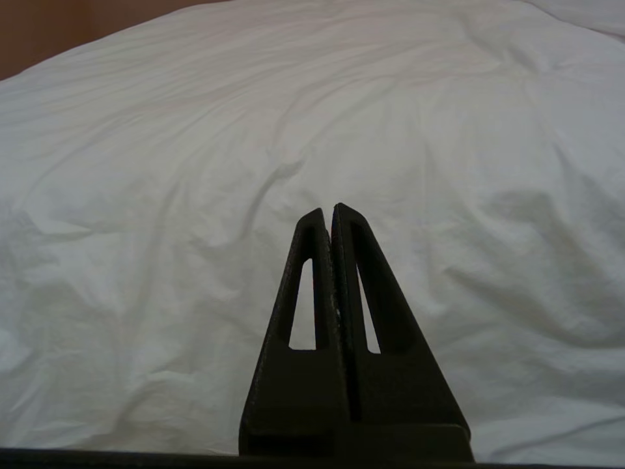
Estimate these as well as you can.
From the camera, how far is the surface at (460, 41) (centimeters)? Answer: approximately 76.8 cm
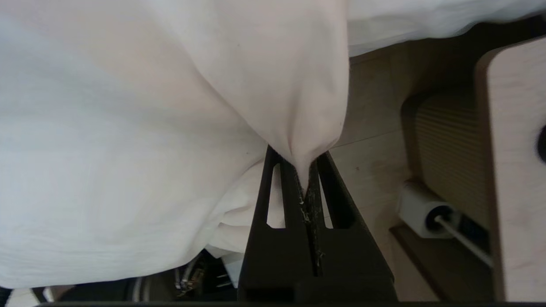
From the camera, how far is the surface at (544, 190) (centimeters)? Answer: approximately 29.1 cm
